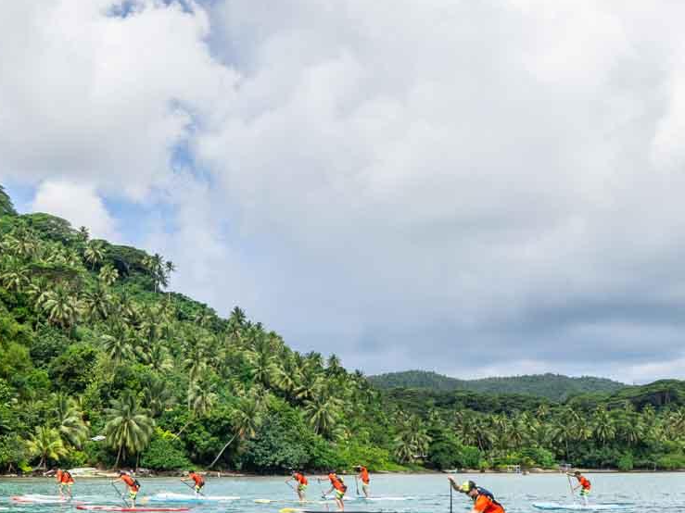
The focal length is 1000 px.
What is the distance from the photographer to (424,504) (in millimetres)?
78257

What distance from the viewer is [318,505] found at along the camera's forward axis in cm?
7702

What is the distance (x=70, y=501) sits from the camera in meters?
68.8

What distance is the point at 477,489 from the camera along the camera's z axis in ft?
103
